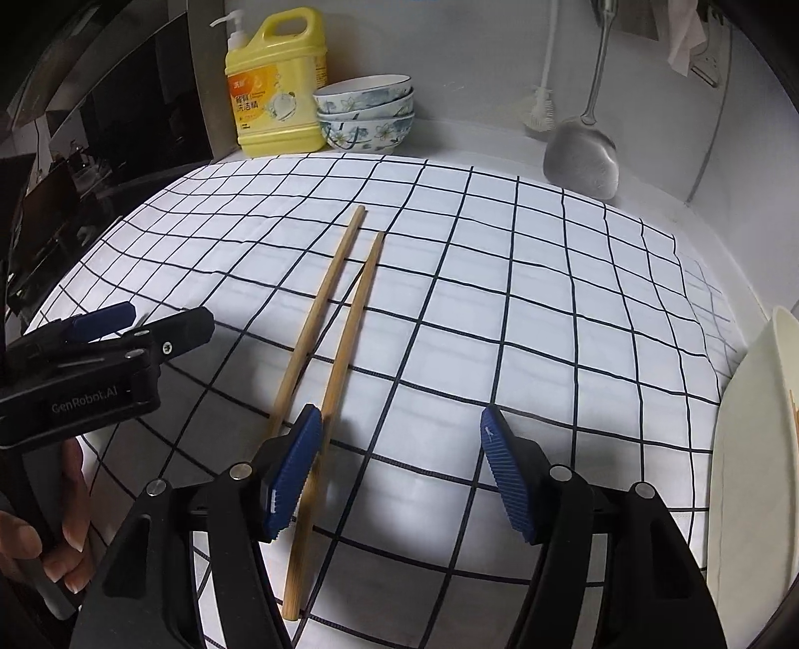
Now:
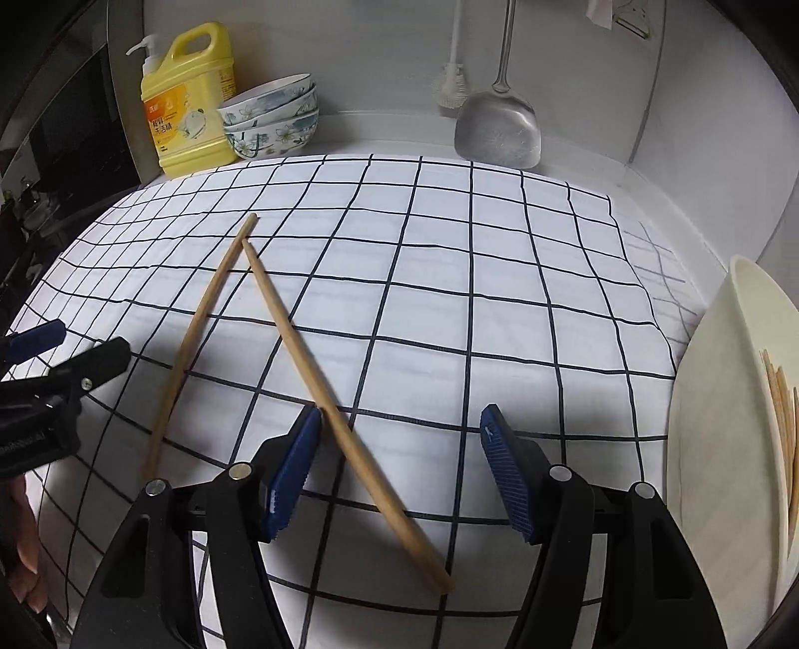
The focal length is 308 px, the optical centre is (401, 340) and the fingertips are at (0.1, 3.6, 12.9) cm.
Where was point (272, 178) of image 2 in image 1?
[374, 174]
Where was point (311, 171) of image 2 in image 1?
[414, 174]
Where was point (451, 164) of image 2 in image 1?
[543, 188]
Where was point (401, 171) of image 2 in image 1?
[501, 188]
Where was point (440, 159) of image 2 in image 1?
[534, 181]
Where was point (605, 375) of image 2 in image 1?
[670, 395]
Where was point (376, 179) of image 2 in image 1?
[479, 192]
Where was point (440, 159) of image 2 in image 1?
[533, 181]
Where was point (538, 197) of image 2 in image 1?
[616, 230]
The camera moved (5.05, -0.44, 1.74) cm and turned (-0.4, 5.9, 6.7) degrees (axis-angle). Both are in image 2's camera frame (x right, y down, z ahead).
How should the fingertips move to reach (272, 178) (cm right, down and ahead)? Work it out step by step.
Match in image 1: (374, 174)
Lens distortion: too large to triangulate
Depth by eye ≈ 25.0 cm
Right of the camera ≈ -12.5 cm
Down from the camera ≈ -15.7 cm
Offset = (right, down, depth) − fingertips = (-12.5, -15.7, 25.0) − (0.1, 3.6, 12.9) = (-12.6, -19.3, 12.1) cm
Would the fingertips close on that exact spot? no
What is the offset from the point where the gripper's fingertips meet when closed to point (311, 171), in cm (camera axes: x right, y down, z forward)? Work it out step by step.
Match in image 1: (414, 174)
Lens distortion: too large to triangulate
Depth by eye ≈ 25.0 cm
Right of the camera ≈ -8.4 cm
Down from the camera ≈ -15.9 cm
Offset = (right, down, depth) − fingertips = (-8.4, -15.9, 25.0) − (0.1, 3.6, 12.9) = (-8.5, -19.5, 12.1) cm
Would the fingertips close on that exact spot? no
